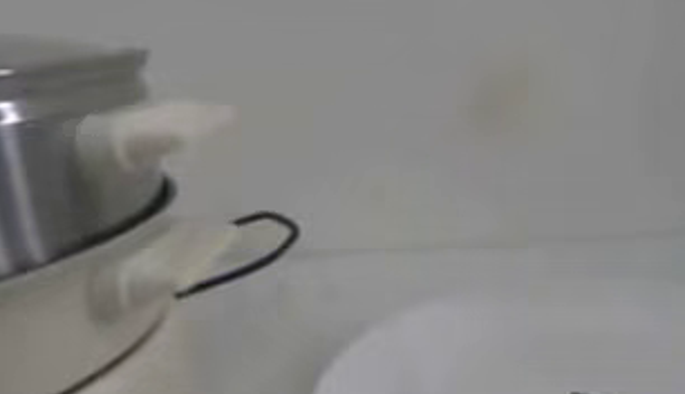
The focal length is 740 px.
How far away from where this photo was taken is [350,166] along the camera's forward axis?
2.305ft

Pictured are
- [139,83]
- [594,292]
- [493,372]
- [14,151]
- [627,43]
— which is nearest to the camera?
[14,151]

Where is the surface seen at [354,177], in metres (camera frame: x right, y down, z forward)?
(0.013, -0.017, 0.705)

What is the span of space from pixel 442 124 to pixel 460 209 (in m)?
0.084

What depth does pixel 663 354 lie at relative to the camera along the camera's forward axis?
1.508ft

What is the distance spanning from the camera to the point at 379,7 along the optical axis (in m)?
0.663

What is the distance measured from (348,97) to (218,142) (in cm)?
13.0

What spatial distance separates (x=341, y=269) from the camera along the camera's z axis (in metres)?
0.681

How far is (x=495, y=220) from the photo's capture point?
0.705 m

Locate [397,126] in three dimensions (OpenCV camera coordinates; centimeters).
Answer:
(5.2, -6.4, 68.9)

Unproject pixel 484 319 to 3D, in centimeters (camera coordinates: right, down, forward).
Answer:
(10.3, 8.8, 52.1)

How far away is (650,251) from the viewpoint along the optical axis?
2.156ft

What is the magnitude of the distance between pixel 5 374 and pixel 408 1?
1.584 feet

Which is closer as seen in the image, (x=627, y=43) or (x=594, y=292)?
(x=594, y=292)

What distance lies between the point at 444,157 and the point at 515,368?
0.274m

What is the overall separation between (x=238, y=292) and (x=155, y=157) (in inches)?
13.98

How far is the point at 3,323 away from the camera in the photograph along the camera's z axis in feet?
0.928

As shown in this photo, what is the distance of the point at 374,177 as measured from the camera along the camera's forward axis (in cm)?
70.3

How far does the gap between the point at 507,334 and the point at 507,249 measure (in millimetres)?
201

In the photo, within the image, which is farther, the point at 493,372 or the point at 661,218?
the point at 661,218

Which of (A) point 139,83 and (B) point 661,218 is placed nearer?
(A) point 139,83

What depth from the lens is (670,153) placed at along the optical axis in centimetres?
67.6

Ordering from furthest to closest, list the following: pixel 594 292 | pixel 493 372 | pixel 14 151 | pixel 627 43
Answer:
pixel 627 43 > pixel 594 292 > pixel 493 372 > pixel 14 151
